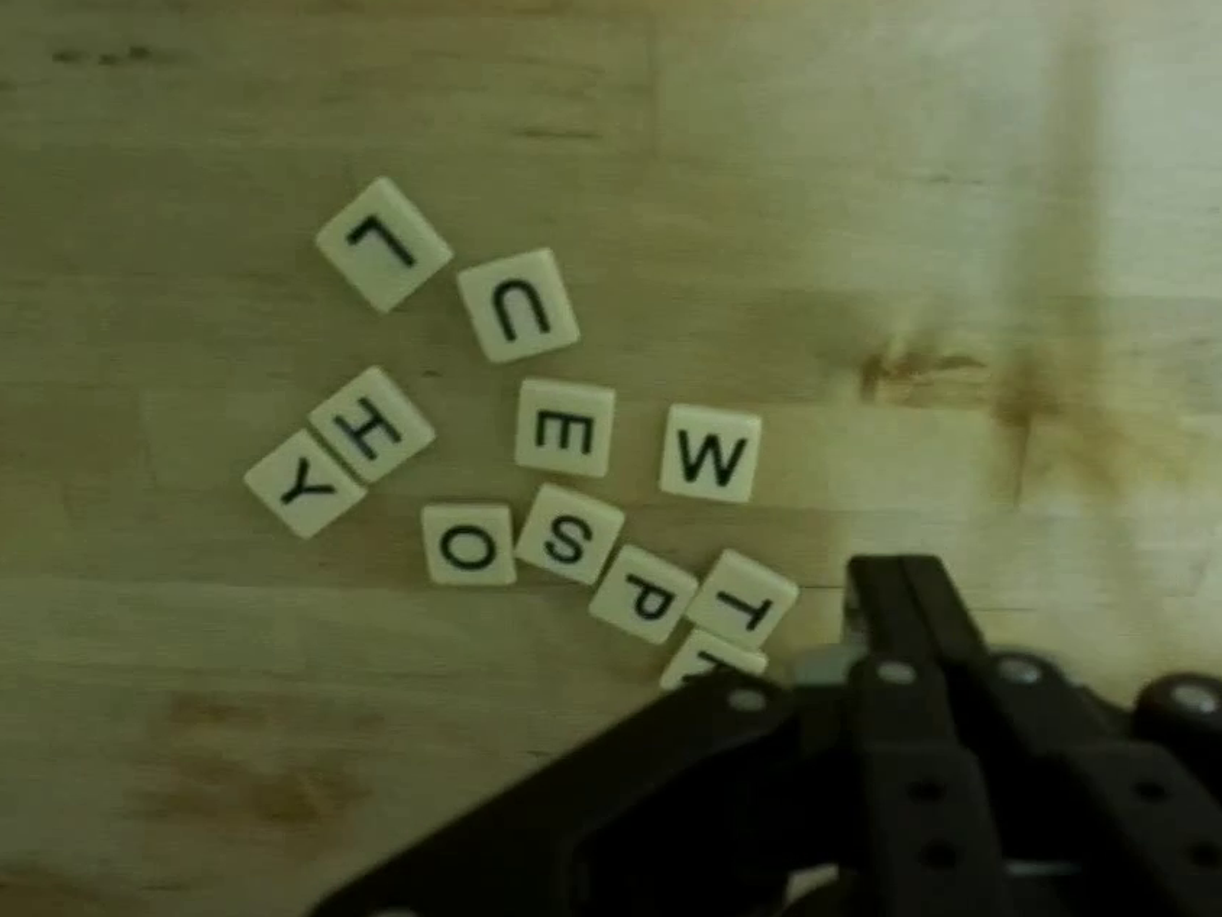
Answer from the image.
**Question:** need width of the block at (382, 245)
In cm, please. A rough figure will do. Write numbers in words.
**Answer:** two centimetres

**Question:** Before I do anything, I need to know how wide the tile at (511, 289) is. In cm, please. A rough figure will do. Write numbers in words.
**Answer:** two centimetres

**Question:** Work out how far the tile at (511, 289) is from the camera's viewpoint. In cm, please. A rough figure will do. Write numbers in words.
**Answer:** twenty centimetres

